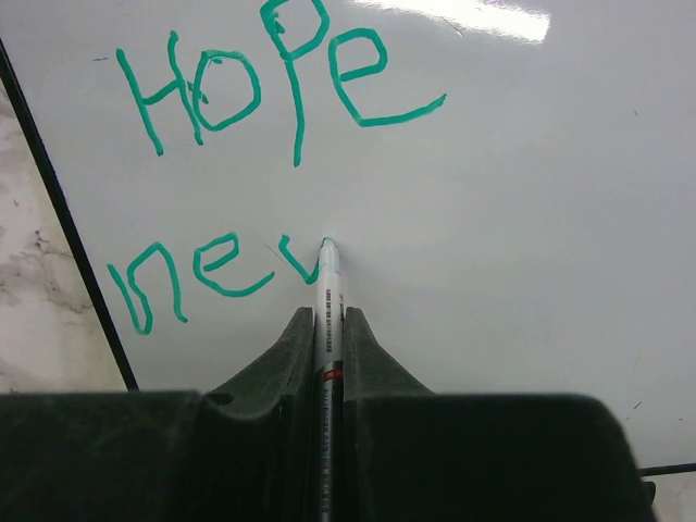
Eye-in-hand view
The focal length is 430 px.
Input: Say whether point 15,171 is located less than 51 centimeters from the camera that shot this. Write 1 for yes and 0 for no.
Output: 1
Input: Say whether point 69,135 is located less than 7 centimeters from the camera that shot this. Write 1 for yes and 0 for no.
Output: 0
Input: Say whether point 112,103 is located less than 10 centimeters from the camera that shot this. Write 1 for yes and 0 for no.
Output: 0
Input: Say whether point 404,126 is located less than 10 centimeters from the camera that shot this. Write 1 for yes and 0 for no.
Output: 0
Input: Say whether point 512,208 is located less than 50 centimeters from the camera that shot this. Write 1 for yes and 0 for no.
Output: 1
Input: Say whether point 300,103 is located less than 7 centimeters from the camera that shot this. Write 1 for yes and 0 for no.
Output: 0
